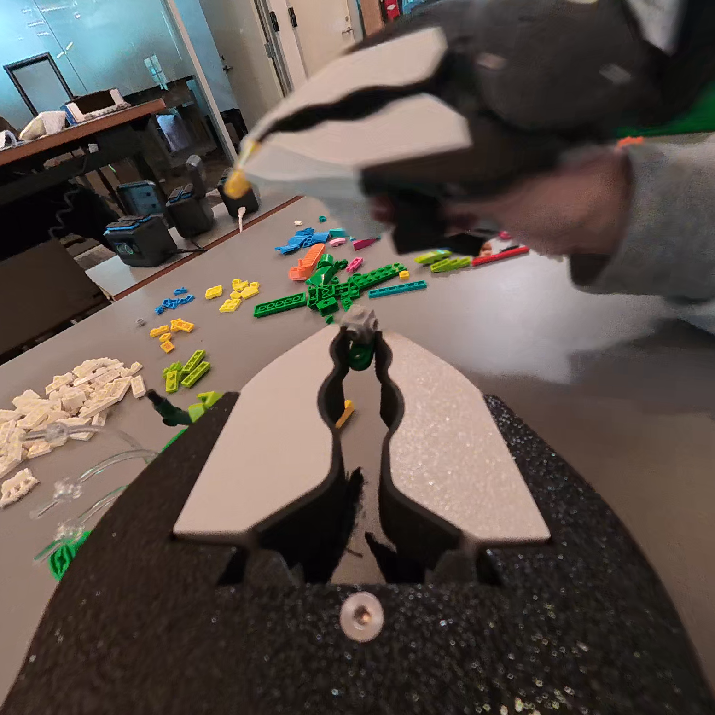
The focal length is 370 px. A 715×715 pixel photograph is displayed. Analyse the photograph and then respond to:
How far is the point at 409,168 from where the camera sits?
0.14 metres

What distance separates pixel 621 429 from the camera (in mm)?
174

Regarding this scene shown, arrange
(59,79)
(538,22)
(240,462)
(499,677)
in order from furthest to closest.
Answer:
(59,79), (538,22), (240,462), (499,677)

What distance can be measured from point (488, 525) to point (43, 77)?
2.85m

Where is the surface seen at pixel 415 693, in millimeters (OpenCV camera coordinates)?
(7, 39, 43)

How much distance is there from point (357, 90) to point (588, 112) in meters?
0.09

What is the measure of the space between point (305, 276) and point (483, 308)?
0.17 metres

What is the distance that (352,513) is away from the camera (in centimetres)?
17.5

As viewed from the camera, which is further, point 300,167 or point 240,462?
point 300,167

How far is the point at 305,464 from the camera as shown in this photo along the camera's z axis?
2.97 inches

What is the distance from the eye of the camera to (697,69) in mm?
126

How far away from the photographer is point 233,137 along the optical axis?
4.79 m

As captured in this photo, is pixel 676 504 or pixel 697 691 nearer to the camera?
pixel 697 691

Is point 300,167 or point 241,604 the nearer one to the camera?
point 241,604

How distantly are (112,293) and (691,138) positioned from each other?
2.220 feet

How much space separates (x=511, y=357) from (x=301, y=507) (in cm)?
19.1

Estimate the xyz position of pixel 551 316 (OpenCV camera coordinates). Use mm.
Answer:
(127, -26, 242)

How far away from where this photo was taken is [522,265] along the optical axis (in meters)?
0.29

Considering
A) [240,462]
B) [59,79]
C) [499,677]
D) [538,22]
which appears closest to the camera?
[499,677]

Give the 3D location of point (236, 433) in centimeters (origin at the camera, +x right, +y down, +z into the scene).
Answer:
(-2.7, 1.7, 8.3)

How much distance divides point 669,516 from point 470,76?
185mm

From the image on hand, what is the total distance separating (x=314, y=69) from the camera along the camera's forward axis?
416.6 centimetres

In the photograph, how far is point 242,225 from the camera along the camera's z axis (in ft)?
1.76
